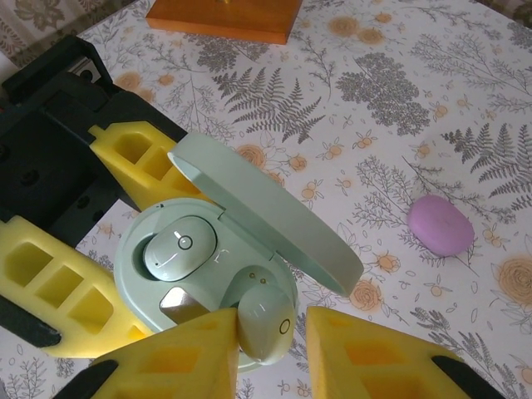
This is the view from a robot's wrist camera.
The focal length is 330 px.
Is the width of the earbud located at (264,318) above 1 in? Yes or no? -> No
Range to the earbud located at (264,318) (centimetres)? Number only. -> 8.2
